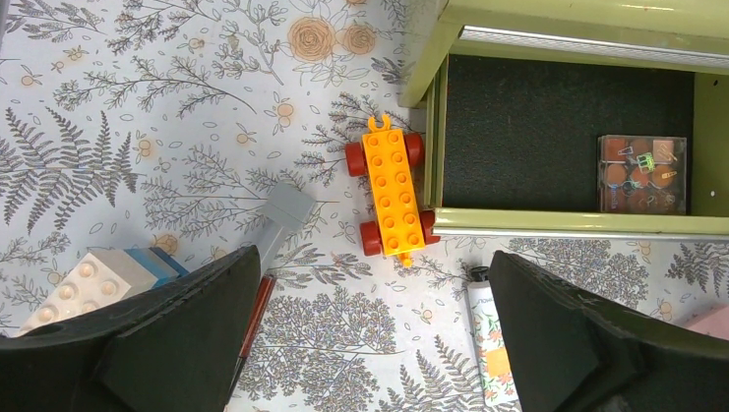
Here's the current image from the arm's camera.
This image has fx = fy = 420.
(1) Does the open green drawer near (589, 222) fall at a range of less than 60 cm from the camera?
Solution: yes
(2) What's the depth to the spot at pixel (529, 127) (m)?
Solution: 0.343 m
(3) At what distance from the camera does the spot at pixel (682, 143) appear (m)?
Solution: 0.340 m
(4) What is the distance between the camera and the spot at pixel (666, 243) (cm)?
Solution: 36.1 cm
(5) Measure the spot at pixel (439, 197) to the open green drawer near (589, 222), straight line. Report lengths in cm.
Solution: 10.6 cm
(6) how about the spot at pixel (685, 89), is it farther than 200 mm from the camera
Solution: yes
